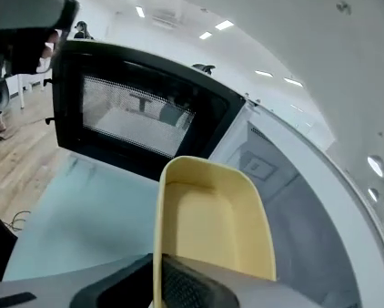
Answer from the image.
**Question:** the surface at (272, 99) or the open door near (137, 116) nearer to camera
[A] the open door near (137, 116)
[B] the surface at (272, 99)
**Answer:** A

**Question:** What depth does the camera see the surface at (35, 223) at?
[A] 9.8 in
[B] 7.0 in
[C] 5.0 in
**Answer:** C

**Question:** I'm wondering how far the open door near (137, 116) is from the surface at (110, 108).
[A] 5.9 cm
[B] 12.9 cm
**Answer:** A

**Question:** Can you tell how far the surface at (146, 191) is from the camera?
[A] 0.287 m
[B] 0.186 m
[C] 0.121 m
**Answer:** A

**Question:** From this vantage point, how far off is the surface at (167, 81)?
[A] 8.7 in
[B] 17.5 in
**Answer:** A

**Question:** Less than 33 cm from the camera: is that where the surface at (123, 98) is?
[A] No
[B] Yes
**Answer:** B

